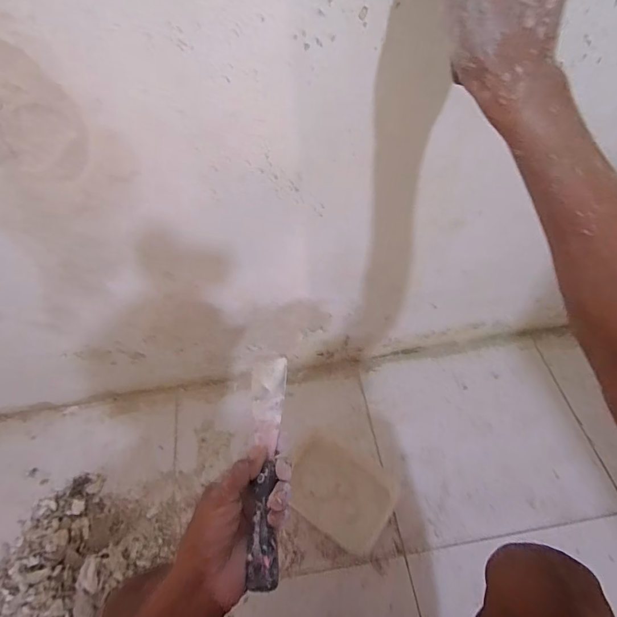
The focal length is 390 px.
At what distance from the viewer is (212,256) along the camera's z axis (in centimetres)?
55.6

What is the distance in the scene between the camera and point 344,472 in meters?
0.740

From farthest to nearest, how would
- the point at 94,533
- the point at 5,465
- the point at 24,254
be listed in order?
the point at 5,465 > the point at 94,533 > the point at 24,254

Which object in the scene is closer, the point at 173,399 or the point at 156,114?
the point at 156,114

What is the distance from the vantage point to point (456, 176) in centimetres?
49.1

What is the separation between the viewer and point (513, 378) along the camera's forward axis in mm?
845

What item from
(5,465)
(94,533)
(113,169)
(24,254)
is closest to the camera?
(113,169)

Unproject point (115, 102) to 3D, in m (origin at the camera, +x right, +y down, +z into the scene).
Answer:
(-0.184, -0.198, 0.377)

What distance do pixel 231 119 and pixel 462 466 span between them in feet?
2.318

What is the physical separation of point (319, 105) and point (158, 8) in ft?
0.528

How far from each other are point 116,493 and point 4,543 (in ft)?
0.675

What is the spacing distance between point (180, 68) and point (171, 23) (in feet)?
0.114

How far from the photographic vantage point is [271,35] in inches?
13.58

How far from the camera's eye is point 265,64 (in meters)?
0.363

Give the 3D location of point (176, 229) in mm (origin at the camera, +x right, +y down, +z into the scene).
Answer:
(-168, -101, 503)

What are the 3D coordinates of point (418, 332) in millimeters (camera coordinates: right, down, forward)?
(227, 49, 817)

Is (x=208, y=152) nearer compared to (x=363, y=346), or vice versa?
(x=208, y=152)

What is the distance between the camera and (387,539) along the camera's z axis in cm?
68.3

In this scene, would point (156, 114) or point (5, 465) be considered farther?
point (5, 465)

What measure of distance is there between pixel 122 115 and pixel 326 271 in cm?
33.5

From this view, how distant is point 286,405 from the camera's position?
0.837m

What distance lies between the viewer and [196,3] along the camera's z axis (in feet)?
1.054

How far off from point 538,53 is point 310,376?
69.5 cm
